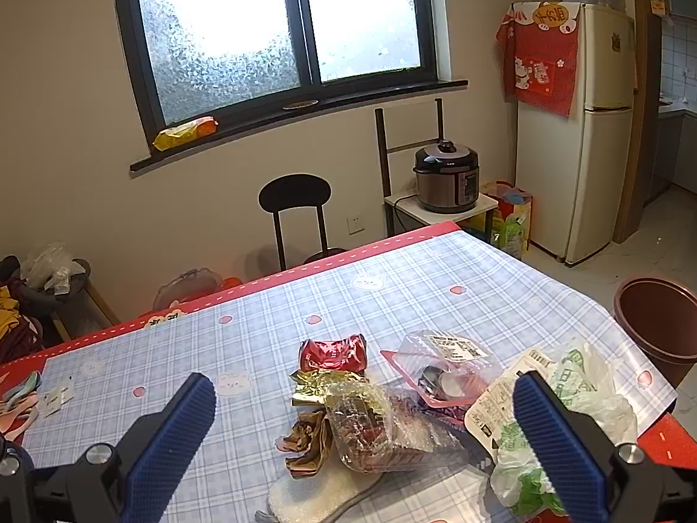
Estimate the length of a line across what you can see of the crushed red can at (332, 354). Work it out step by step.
Actual size: about 9.5 cm
Edges: (299, 354), (366, 354)
Size in pixels = 366 - 299 = 67 px
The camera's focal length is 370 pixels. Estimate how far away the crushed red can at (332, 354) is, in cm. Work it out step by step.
Depth = focal length * actual size / size in pixels = 370 * 9.5 / 67 = 52.5 cm
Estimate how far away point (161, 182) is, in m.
1.223
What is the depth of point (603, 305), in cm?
154.8
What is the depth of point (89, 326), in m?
1.183
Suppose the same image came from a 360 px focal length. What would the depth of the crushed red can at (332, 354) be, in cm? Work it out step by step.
Depth = focal length * actual size / size in pixels = 360 * 9.5 / 67 = 51.0 cm
